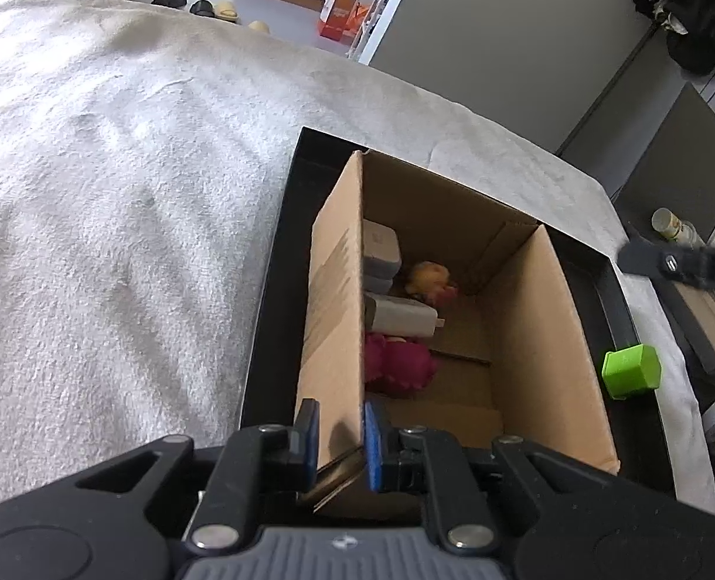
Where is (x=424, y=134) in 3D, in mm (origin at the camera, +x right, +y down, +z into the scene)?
(96, -221, 589)

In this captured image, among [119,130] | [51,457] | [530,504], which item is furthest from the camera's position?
[119,130]

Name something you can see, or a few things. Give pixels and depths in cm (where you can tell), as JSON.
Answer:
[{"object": "brown cardboard box", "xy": [543, 336], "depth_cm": 26.4}, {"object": "yellow-orange toy", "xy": [429, 277], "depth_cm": 30.4}, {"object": "black tray", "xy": [271, 289]}, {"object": "magenta toy", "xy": [399, 365], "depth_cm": 25.5}, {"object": "green cube", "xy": [631, 371], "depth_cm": 36.6}]

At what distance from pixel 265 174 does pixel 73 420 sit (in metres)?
0.268

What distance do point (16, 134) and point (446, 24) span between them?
1.515 m

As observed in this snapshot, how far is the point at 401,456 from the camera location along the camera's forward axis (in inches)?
3.84

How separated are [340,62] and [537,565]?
2.394 feet

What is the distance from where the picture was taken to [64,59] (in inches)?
15.68

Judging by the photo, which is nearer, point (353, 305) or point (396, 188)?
point (353, 305)

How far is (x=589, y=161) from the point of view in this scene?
61.14 inches

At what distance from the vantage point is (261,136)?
1.396 feet

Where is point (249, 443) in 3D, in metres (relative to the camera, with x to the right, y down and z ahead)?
(-0.024, 0.034, 0.091)

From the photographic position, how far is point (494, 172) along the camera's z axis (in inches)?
23.79

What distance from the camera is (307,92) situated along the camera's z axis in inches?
21.08

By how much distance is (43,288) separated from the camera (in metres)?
0.227

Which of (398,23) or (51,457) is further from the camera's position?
(398,23)

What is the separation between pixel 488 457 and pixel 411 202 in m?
0.220

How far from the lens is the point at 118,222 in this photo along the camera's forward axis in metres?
0.280
